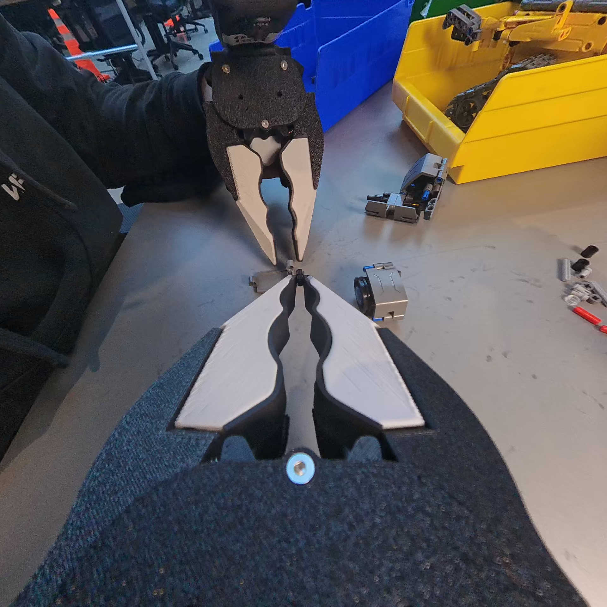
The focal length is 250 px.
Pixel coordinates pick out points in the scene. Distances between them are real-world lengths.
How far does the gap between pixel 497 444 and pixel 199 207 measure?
37.8cm

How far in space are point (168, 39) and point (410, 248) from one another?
4902mm

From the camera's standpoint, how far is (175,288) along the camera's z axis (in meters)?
0.261

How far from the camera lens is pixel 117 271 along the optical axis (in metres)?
0.287

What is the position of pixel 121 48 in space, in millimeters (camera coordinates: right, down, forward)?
(-1523, -2132, 2132)

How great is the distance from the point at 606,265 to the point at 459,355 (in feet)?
0.516

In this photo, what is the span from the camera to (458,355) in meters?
0.188

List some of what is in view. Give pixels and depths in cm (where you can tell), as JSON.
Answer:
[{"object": "blue bin", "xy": [354, 49], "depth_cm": 35.9}, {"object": "black wheel", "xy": [363, 297], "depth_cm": 19.6}, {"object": "yellow bin", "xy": [525, 131], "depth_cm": 24.7}, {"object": "grey block assembly", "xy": [407, 193], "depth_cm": 27.5}, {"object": "small black pin", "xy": [299, 275]}, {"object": "panel", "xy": [267, 278], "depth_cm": 25.2}]

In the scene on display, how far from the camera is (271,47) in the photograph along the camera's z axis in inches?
7.48

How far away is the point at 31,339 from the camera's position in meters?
0.199

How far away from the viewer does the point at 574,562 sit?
125mm

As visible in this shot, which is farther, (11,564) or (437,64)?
(437,64)

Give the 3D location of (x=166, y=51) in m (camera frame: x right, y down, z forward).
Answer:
(-1.850, -3.412, 3.446)

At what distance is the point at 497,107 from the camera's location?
0.223 m

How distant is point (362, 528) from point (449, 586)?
0.014m

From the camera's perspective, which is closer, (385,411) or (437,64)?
(385,411)

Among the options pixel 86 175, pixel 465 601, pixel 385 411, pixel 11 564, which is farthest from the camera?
pixel 86 175

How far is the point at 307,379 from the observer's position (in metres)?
0.192
